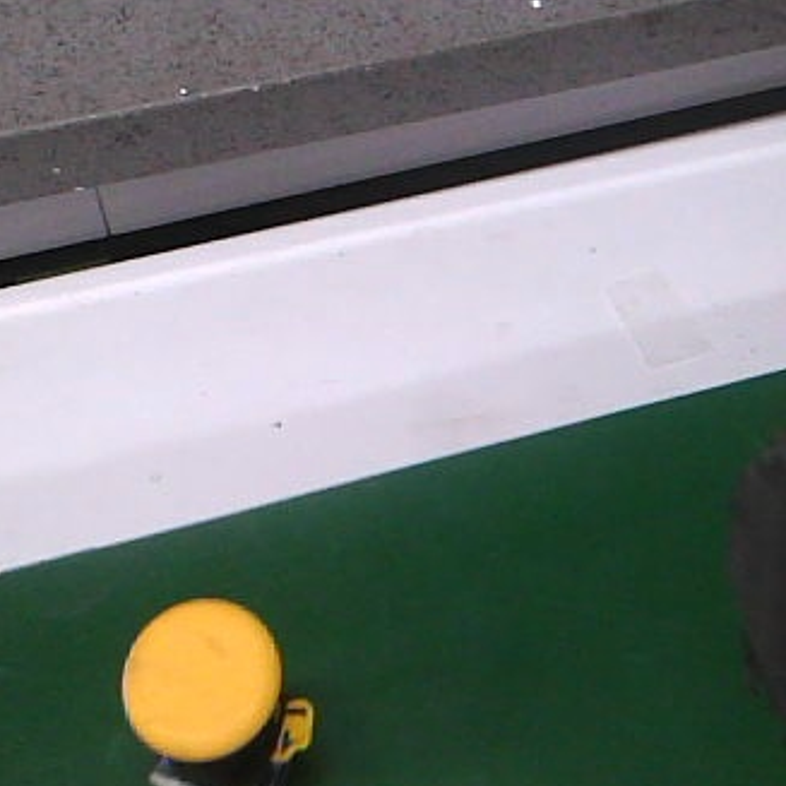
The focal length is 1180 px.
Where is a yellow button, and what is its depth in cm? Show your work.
Pixel: (200, 669)
Endpoints: (143, 739), (261, 620)
Size in pixels = sqrt((261 - 143)**2 + (739 - 620)**2) = 168 px
Real size ~ 3.8 cm
Depth = focal length * real size / size in pixels = 1180 * 3.8 / 168 = 26.7 cm
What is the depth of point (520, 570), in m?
0.372
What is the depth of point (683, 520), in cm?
38.0
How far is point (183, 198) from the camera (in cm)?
54.1
